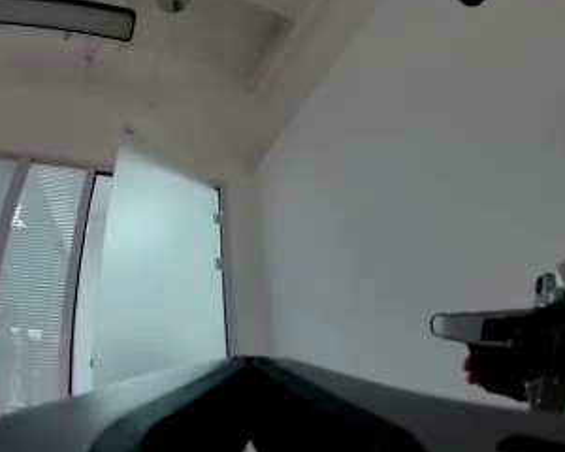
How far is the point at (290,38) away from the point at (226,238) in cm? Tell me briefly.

Somewhere around 173 cm.

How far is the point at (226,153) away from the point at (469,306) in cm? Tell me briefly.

Somewhere around 197 cm.

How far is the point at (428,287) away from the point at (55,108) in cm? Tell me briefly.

Somewhere around 247 cm.

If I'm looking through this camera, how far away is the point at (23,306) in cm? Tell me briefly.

Its depth is about 111 cm.

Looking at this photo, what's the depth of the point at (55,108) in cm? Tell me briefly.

That's 160 cm.

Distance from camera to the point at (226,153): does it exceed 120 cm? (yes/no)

yes

